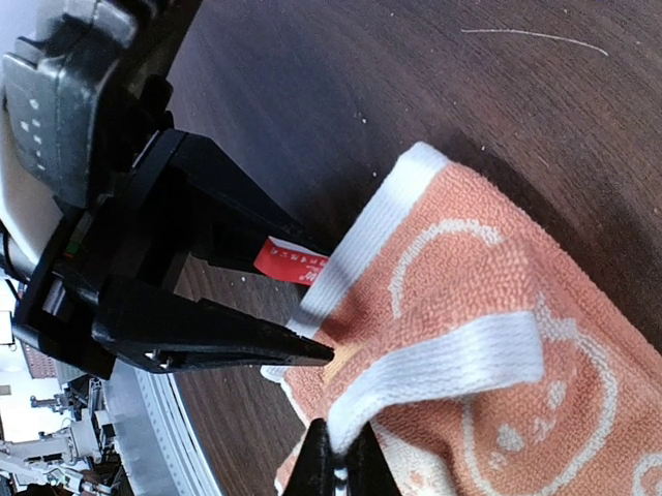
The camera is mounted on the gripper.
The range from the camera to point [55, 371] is 60 centimeters.
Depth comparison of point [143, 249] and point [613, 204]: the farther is point [143, 249].
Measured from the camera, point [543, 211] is 9 centimeters away.
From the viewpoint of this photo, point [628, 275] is 8 centimeters away.
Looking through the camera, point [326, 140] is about 16 centimeters away.
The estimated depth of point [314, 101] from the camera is 16 centimeters.
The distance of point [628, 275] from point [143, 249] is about 15 centimeters.
